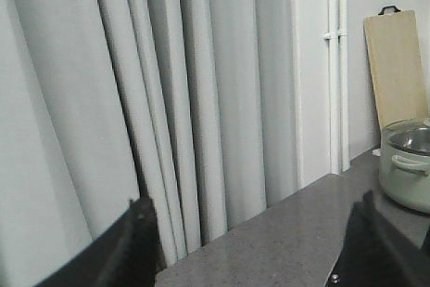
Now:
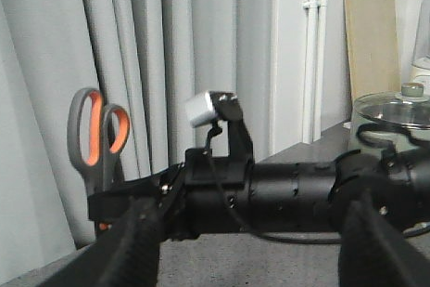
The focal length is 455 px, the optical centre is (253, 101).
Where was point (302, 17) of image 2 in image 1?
[323, 48]
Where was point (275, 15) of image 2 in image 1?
[296, 49]
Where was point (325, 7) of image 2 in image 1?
[346, 37]
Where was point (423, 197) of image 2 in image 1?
moved
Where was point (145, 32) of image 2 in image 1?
[170, 77]
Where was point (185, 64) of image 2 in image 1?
[210, 105]
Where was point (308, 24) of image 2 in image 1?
[329, 55]
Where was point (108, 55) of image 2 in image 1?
[136, 103]
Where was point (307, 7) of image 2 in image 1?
[327, 38]
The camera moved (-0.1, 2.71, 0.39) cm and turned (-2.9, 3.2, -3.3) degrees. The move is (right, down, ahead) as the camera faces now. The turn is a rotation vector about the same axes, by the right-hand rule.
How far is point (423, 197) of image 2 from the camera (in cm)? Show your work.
Match in image 1: it moved, so can't triangulate
Estimated depth ≈ 33.0 cm
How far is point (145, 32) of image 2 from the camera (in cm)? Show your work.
Match in image 1: (170, 77)
Lens distortion: small
With the camera's turn undone = (170, 77) rotated by (2.9, -3.2, 3.3) degrees = (145, 48)
Disparity in y = 48 - 32 = 16 px
Pixels from centre = 48 - 101 = -53 px
Depth = (focal length × move down - pixels from centre × move ahead) / disparity = (455 × 2.71 - (-53) × 0.39) / 16 = (1233.05 - (-20.67)) / 16 = 1253.72 / 16 = 78.4 cm
